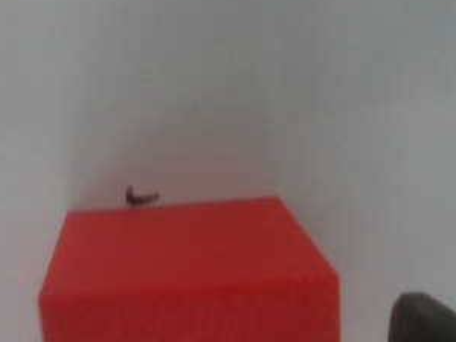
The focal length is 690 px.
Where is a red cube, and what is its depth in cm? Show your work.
Position in the image: (189, 324)
Edges: (41, 325), (339, 325)
Size in pixels = 339 - 41 = 298 px
Real size: about 5.0 cm
Depth = focal length * real size / size in pixels = 690 * 5.0 / 298 = 11.6 cm
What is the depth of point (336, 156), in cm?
15.0
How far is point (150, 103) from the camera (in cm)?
14.6
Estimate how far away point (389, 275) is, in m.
0.157
